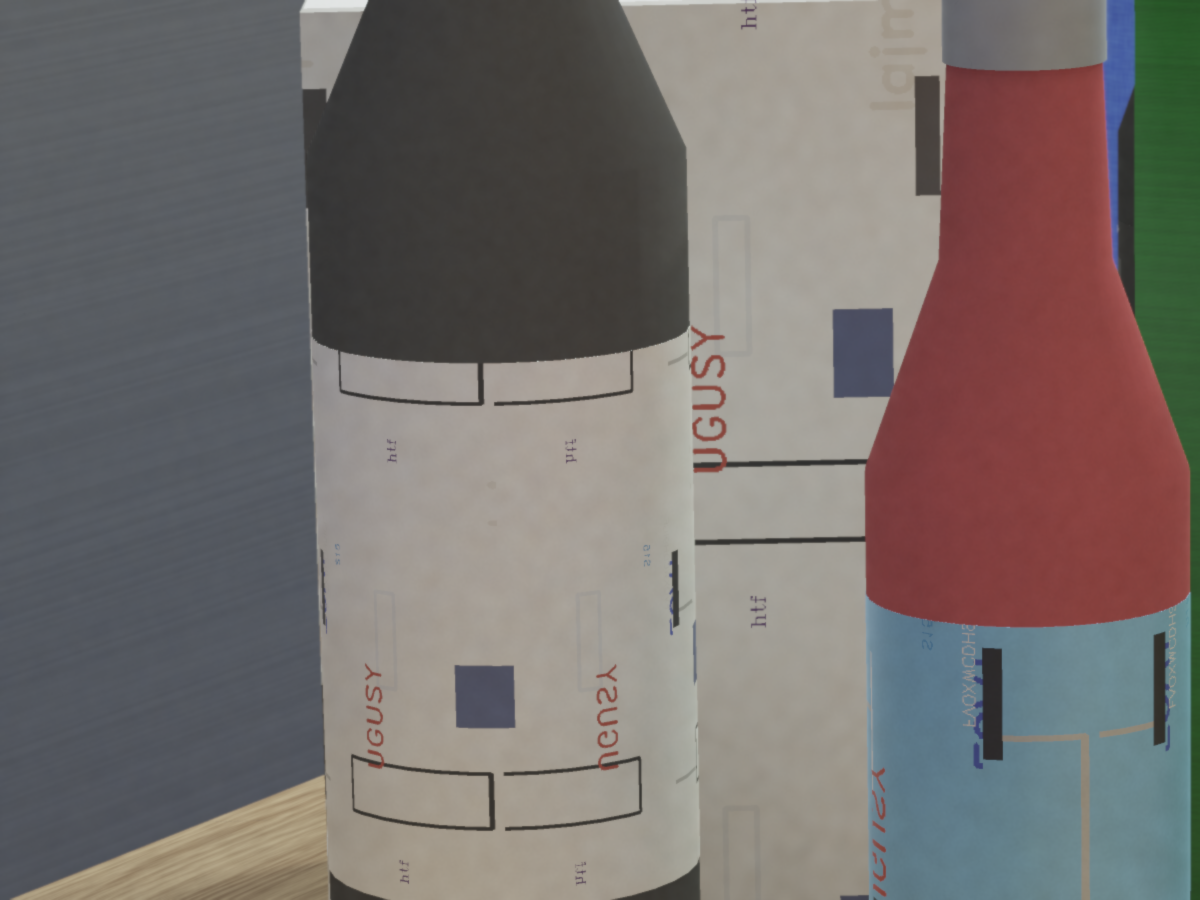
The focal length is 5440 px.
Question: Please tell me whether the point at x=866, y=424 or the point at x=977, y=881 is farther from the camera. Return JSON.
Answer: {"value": "point at x=866, y=424"}

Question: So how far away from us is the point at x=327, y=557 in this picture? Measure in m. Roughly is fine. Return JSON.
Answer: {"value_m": 1.09}

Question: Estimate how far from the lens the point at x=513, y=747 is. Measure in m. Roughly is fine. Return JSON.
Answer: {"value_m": 1.07}

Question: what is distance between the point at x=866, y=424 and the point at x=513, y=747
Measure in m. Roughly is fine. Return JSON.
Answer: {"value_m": 0.15}

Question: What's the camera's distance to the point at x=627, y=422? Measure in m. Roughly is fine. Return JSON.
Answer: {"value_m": 1.07}

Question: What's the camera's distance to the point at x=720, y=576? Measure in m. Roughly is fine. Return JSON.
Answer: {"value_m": 1.19}

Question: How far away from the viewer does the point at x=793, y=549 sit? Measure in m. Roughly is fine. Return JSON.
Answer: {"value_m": 1.19}

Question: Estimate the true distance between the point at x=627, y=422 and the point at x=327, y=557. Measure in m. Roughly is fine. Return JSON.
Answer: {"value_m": 0.07}

